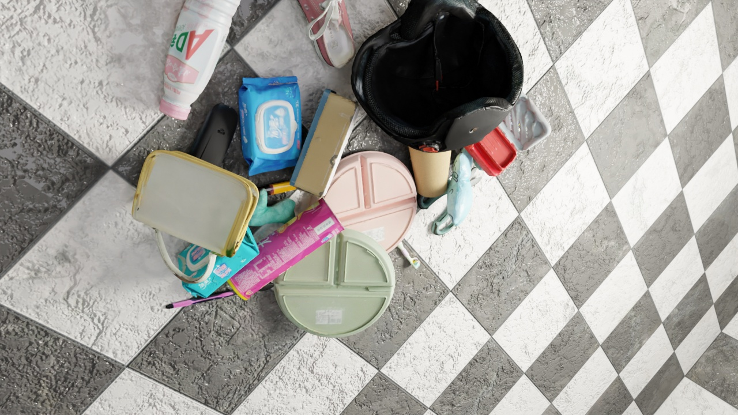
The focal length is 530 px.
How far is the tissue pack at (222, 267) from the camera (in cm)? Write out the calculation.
Opposite edges: (179, 269), (258, 247)
Real size across the line of sight: about 13.1 cm
Size in pixels = sqrt((258 - 179)^2 + (269 - 247)^2) = 82 px
Depth = focal length * real size / size in pixels = 530 * 13.1 / 82 = 84.7 cm
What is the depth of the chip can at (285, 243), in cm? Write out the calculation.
Opposite edges: (230, 287), (333, 212)
Real size across the line of sight: about 21.8 cm
Size in pixels = sqrt((333 - 230)^2 + (287 - 212)^2) = 127 px
Depth = focal length * real size / size in pixels = 530 * 21.8 / 127 = 91.0 cm
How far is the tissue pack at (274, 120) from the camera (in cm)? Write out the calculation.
Opposite edges: (268, 77), (272, 171)
Real size across the line of sight: about 14.9 cm
Size in pixels = sqrt((272 - 268)^2 + (171 - 77)^2) = 94 px
Depth = focal length * real size / size in pixels = 530 * 14.9 / 94 = 84.0 cm
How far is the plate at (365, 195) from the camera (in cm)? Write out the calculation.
Opposite edges: (335, 173), (414, 217)
Real size across the line of sight: about 17.2 cm
Size in pixels = sqrt((414 - 335)^2 + (217 - 173)^2) = 90 px
Depth = focal length * real size / size in pixels = 530 * 17.2 / 90 = 101.3 cm
